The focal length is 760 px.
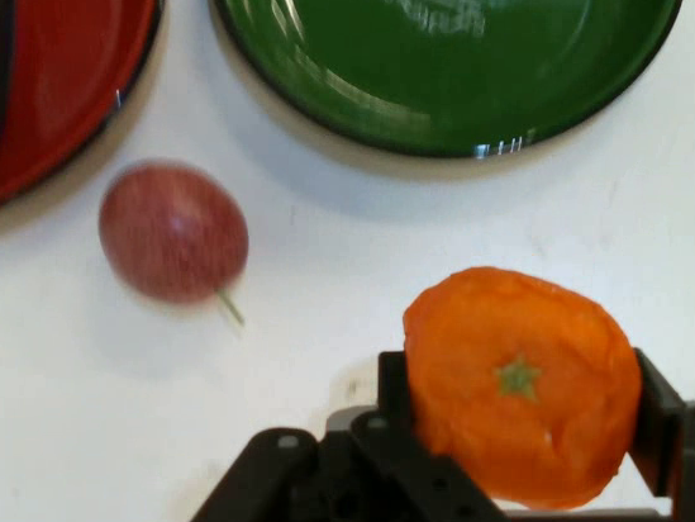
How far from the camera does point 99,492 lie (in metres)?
0.35

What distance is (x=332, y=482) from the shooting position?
5.07 inches

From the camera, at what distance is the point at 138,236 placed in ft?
1.02

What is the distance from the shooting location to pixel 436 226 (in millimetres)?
365

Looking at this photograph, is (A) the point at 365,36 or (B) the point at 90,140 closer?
(B) the point at 90,140

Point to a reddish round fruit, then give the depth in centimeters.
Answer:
[174,232], 31.1 centimeters

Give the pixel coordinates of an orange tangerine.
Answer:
[522, 384]

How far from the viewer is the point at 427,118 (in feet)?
1.22

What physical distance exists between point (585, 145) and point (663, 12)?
6.9cm

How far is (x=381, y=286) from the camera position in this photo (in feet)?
1.18

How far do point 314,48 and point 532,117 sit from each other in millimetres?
112

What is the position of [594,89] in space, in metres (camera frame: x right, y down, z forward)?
(0.115, -0.080, 0.354)

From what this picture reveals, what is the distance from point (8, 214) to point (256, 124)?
12.5 cm

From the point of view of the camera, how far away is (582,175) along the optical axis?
367 millimetres

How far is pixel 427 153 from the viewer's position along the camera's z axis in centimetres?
34.3

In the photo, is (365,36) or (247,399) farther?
(365,36)

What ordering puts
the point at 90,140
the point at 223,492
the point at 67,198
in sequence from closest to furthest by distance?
the point at 223,492, the point at 90,140, the point at 67,198

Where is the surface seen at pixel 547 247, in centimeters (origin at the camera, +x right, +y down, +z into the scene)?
(9.5, -0.6, 36.0)

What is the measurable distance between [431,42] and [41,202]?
0.20 meters
